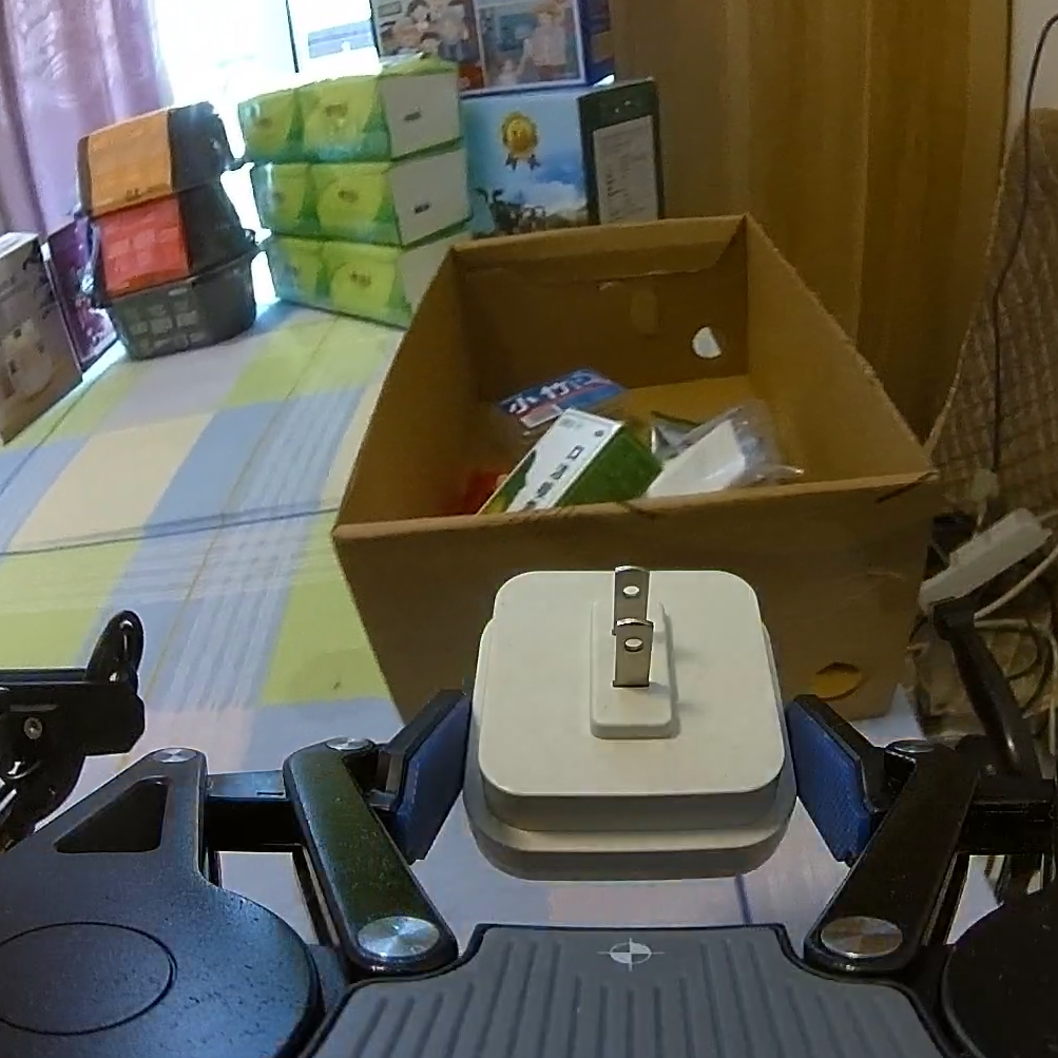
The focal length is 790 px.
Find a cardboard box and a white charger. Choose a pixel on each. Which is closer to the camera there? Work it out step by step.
Cardboard box: at (692, 311), depth ≈ 56.4 cm
White charger: at (628, 749), depth ≈ 12.1 cm
Compare the depths: 12.1 < 56.4
Closer to the camera: white charger
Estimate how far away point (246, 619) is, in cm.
42.4
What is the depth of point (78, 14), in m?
1.139
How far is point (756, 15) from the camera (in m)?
0.741
